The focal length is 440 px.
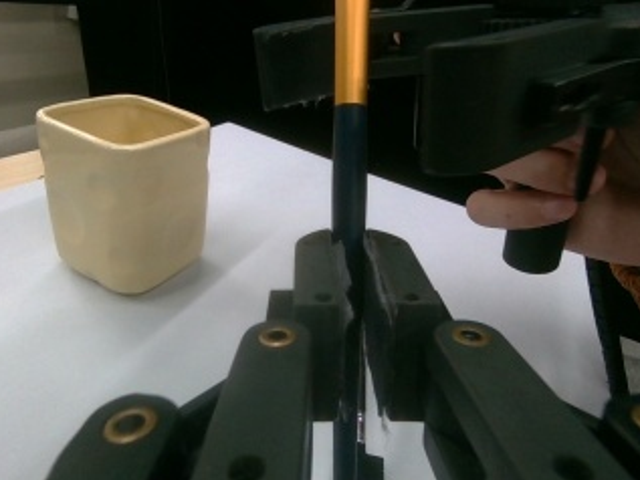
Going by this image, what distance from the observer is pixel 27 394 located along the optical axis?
219 mm

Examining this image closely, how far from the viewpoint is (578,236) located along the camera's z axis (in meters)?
0.208

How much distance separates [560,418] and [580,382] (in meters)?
0.313

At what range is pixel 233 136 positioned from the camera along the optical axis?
590 mm

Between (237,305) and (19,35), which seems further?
(19,35)

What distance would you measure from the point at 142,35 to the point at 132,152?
3.679 feet

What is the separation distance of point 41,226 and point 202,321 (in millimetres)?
165

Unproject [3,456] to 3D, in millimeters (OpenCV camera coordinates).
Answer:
(-143, 98, 192)

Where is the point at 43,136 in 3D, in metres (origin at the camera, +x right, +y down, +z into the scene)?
(-0.160, -0.060, 0.248)

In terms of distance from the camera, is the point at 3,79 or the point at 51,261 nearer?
the point at 51,261

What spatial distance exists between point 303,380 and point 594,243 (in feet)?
0.652

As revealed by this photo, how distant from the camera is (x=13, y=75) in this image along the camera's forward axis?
1357 millimetres

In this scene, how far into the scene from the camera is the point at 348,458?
0.094m

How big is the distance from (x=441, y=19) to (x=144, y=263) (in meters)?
0.221

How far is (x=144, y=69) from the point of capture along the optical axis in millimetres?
1217

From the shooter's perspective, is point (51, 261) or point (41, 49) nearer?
point (51, 261)

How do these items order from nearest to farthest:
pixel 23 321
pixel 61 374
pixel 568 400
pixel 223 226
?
pixel 61 374, pixel 23 321, pixel 568 400, pixel 223 226

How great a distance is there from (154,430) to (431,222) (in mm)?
450

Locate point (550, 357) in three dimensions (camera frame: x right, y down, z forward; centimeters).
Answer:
(17.0, 8.8, 32.8)

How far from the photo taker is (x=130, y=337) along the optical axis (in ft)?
0.865

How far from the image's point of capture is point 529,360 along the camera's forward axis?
0.320 metres

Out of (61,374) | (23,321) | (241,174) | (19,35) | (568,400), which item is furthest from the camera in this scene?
(19,35)

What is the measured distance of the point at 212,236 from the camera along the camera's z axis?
0.375 m
